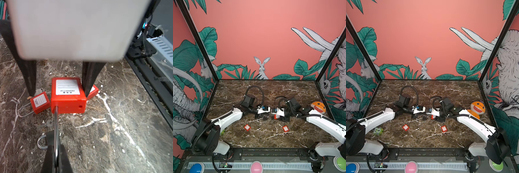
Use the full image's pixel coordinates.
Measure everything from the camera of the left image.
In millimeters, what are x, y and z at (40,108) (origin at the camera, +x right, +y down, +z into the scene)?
(-114, 50, 253)

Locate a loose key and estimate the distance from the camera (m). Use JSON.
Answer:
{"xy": [46, 124], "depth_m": 0.247}

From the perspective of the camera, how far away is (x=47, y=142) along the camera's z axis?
21.9 cm

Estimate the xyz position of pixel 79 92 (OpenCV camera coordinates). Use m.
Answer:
(-0.009, 0.006, 0.127)

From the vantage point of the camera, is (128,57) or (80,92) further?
(128,57)

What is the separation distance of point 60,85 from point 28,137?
18.2 centimetres

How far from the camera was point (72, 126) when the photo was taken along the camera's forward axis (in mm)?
252

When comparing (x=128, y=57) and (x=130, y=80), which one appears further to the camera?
(x=128, y=57)

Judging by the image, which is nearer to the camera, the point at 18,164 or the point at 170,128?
the point at 18,164

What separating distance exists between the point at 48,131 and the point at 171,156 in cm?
22.9

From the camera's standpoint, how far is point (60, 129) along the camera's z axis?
0.805 feet

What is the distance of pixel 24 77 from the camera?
0.10 metres

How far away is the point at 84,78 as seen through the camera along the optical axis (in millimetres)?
129

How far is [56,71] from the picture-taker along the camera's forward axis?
0.35m

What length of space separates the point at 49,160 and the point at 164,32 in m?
0.49

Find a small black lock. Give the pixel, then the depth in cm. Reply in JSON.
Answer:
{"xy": [47, 141], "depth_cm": 22.0}

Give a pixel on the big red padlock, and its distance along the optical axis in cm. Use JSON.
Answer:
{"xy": [68, 98], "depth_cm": 11.7}

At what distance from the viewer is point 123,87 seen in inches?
12.40

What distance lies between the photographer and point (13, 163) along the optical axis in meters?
0.20

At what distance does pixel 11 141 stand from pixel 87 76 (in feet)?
0.78
